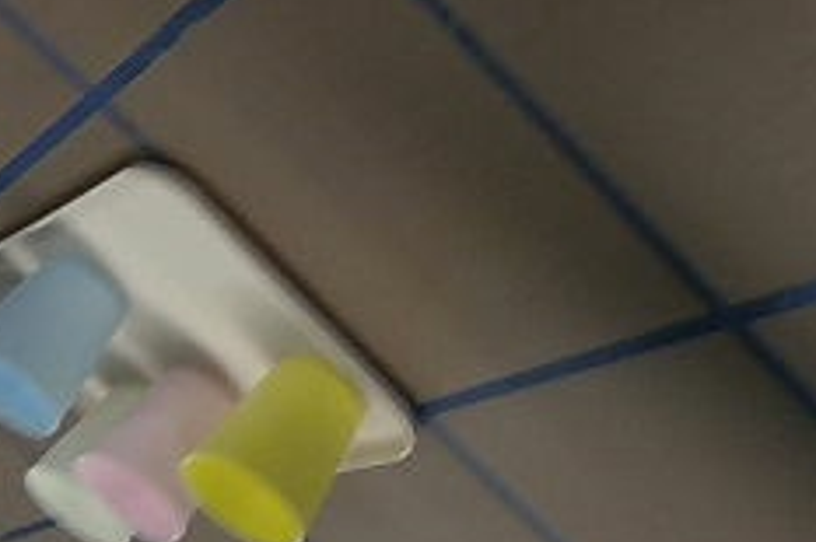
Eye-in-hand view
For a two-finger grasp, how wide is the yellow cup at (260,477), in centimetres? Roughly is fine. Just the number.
6
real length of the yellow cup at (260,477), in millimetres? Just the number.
107
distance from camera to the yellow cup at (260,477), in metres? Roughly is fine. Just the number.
0.84
